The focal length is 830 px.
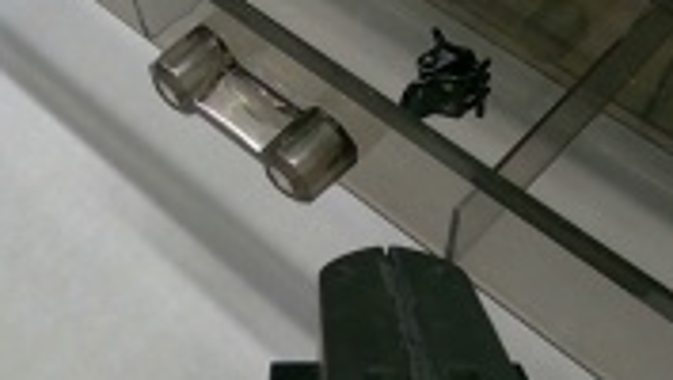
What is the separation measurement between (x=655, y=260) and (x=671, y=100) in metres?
0.033

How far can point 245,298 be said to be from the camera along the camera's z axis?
16.1cm

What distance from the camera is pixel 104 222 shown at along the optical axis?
17.2 cm

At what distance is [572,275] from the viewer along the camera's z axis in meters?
0.101

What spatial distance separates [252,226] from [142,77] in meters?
0.050

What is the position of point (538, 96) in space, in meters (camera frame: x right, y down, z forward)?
(0.045, -0.021, 0.190)

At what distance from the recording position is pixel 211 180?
0.178 metres

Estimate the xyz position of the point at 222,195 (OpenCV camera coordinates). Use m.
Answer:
(-0.024, 0.001, 0.175)

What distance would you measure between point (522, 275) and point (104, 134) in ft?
0.362

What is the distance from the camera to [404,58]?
0.197m

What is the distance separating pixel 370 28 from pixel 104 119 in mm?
67

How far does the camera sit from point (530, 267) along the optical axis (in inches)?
4.28

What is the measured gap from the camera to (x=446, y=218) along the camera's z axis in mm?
109

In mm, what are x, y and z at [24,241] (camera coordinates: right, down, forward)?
(-65, 11, 169)

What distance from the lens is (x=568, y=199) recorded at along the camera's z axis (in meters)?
0.175

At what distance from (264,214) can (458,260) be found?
75 mm

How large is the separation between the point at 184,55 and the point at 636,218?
0.099m

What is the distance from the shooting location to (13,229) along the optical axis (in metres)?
0.171
